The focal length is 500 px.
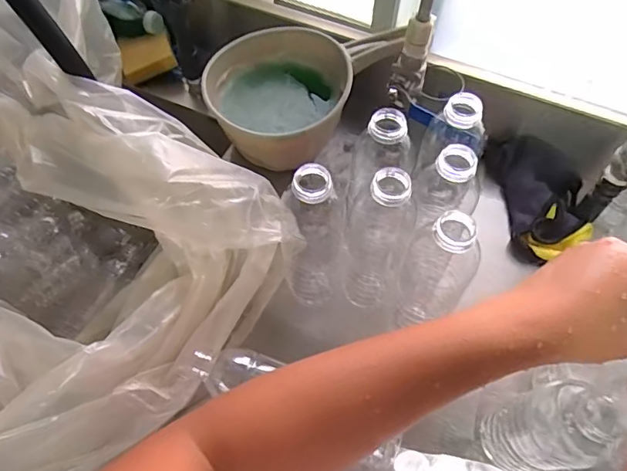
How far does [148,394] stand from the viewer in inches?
18.52

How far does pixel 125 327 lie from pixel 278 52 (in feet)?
1.32

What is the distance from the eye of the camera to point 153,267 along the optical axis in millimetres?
540

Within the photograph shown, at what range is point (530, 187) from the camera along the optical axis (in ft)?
2.00

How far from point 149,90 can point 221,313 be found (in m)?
0.41

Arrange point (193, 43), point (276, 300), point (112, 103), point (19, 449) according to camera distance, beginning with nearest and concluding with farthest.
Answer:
1. point (19, 449)
2. point (112, 103)
3. point (276, 300)
4. point (193, 43)

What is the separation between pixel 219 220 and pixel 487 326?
0.29 metres

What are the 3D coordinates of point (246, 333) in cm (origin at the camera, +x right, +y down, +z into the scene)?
(-7.4, 10.9, 54.8)

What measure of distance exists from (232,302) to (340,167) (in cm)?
24.2

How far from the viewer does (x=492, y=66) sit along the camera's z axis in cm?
67.0

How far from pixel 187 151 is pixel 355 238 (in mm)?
206

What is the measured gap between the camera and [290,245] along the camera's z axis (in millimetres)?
557

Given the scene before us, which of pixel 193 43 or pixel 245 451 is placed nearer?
pixel 245 451

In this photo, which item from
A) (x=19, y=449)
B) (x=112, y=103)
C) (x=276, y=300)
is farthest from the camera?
(x=276, y=300)

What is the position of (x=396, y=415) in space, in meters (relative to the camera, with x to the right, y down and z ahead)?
(0.048, 0.105, 0.290)

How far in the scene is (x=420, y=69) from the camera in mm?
538

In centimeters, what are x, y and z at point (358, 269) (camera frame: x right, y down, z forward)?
(5.1, 3.9, 56.5)

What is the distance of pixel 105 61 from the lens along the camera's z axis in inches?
24.25

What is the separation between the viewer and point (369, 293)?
56.5cm

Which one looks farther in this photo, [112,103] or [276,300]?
[276,300]

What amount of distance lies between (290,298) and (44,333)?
247 mm

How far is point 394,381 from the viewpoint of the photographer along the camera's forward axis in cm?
29.2

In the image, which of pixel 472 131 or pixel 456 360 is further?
pixel 472 131
